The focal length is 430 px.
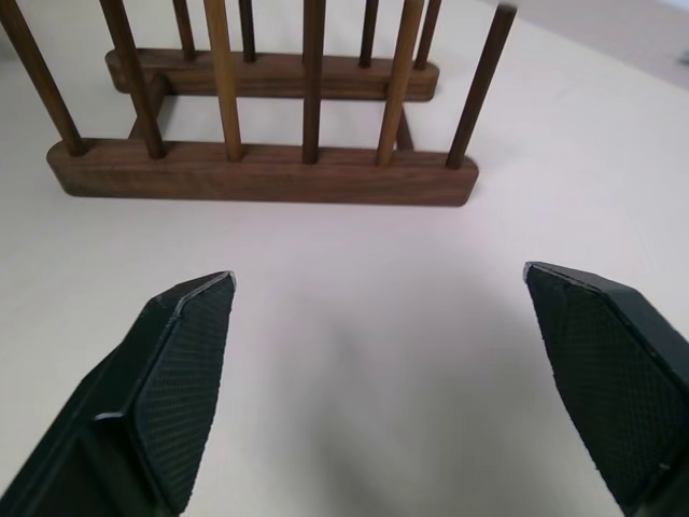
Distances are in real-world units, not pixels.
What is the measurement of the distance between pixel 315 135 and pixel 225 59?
5.0 centimetres

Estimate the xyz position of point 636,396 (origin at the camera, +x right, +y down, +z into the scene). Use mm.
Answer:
(46, 22, 65)

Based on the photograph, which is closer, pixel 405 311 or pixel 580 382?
pixel 580 382

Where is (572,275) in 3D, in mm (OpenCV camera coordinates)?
(48, 4, 87)

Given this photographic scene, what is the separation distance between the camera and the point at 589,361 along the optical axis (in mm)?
77

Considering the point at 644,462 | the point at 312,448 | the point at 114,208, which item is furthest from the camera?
the point at 114,208

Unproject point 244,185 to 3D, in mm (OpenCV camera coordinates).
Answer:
(-47, -37, 215)

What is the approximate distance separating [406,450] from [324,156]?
0.463ft

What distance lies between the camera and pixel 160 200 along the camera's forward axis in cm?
22.3

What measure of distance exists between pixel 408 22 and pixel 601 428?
0.156 m

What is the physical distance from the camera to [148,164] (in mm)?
207

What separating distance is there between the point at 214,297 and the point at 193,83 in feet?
0.788

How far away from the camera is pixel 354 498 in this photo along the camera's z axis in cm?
13.4

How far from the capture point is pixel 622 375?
0.068 meters

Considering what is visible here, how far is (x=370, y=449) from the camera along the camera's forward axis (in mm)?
144

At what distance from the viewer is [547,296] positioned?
94mm

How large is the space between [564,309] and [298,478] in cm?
10.0

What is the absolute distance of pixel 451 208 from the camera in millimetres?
228

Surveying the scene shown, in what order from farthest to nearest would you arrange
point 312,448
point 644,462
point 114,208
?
point 114,208 > point 312,448 > point 644,462

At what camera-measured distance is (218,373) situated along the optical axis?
0.295 ft

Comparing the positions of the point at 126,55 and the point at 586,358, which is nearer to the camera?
the point at 586,358

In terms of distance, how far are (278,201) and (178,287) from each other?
0.139m
